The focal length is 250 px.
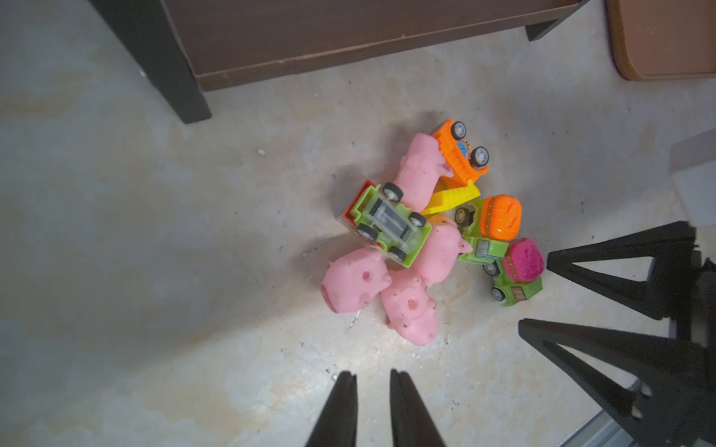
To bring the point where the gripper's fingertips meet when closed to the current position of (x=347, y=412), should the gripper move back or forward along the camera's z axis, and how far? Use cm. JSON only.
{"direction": "back", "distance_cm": 2.6}

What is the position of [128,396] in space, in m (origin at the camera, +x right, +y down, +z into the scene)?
(-0.119, 0.078, 0.126)

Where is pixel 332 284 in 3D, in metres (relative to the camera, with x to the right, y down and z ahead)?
(-0.016, 0.027, 0.135)

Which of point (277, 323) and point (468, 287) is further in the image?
point (468, 287)

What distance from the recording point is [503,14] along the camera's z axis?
16.4 centimetres

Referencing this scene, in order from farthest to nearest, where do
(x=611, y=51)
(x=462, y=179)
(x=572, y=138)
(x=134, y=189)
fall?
(x=611, y=51) → (x=572, y=138) → (x=462, y=179) → (x=134, y=189)

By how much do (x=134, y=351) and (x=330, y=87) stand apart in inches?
6.98

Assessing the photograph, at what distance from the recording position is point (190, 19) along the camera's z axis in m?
0.104

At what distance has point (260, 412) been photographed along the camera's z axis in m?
0.147

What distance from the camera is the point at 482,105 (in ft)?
0.681

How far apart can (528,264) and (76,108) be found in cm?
27.5

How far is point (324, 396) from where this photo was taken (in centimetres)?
16.1

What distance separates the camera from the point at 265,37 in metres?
0.114

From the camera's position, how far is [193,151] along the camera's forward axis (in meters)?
0.137

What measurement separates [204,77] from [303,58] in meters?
0.044

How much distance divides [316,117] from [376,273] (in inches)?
3.95

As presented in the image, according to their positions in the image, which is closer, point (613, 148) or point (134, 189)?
point (134, 189)

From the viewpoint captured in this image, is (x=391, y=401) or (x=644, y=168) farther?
(x=644, y=168)

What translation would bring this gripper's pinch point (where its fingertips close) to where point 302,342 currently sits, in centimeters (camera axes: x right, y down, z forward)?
(-3.8, 1.5, 6.1)

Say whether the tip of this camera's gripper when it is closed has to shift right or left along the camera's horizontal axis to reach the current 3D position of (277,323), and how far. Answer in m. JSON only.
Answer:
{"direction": "left", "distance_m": 0.052}

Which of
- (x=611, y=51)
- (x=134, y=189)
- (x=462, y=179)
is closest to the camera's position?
(x=134, y=189)

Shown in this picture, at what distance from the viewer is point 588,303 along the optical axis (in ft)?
0.828

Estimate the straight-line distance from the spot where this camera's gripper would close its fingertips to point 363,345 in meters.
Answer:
0.079

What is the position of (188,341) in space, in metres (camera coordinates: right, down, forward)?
(-0.095, 0.055, 0.135)

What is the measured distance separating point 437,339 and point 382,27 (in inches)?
7.64

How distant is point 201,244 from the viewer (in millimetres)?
138

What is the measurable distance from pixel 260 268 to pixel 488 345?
188 millimetres
